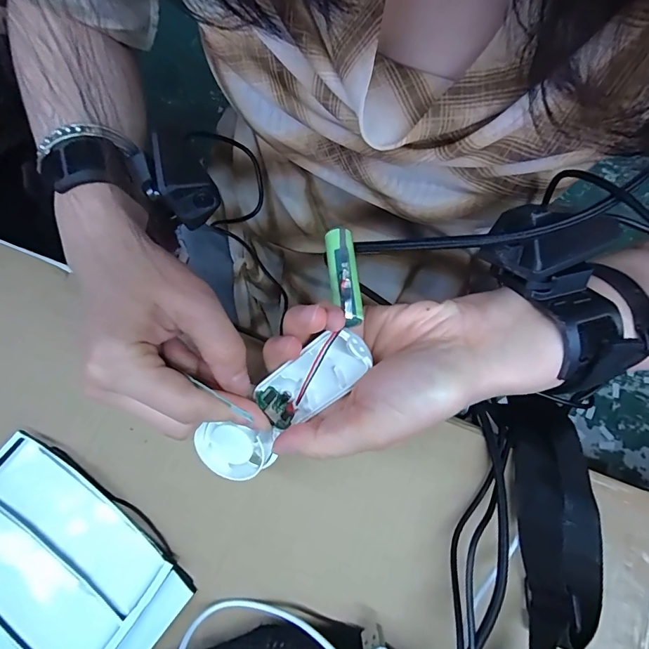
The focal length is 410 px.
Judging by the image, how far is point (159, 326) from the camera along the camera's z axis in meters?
0.188

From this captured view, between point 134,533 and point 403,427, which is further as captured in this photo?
point 134,533

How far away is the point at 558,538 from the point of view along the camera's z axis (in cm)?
22.3

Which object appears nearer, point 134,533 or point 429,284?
point 134,533

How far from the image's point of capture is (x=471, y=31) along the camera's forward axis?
0.177 metres

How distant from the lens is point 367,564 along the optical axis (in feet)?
0.814

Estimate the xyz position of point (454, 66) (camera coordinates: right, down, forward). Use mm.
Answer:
(61, -120, 189)

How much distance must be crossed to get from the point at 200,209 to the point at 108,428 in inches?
6.23

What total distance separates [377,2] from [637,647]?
0.357 meters

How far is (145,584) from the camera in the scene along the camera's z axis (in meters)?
0.233

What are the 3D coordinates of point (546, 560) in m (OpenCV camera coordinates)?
(0.122, 0.130, 0.222)

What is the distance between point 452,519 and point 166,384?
0.625ft

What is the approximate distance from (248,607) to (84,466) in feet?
0.441

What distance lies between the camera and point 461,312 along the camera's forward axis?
19.2cm

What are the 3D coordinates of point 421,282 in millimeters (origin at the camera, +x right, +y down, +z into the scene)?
(93, -40, 387)

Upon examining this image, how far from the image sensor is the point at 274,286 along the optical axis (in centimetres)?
44.1

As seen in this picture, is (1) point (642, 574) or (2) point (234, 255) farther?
(2) point (234, 255)

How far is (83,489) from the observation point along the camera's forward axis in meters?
0.250

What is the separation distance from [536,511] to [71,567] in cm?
27.3

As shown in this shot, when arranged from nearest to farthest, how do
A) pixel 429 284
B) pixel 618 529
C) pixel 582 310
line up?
1. pixel 582 310
2. pixel 618 529
3. pixel 429 284

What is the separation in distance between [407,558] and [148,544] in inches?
6.10

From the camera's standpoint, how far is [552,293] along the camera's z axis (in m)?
0.199

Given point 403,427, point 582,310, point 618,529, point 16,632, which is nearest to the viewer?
point 403,427
